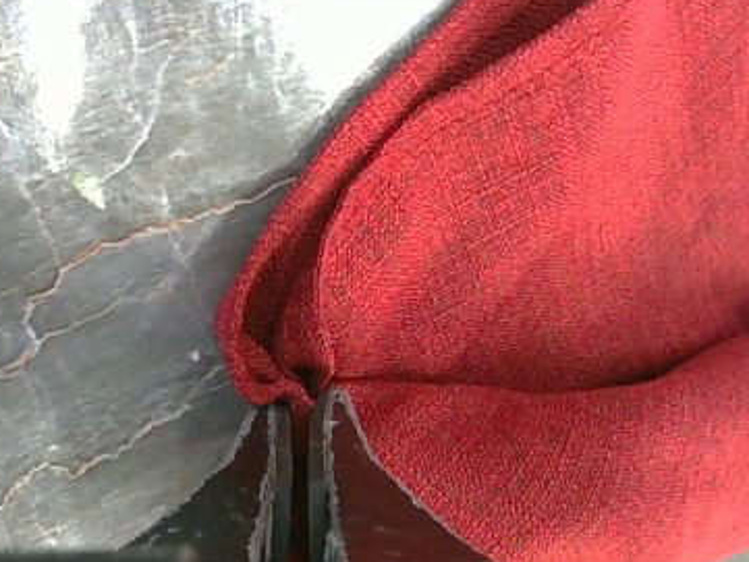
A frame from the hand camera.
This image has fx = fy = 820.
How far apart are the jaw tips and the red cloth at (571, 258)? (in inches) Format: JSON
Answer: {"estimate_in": 3}
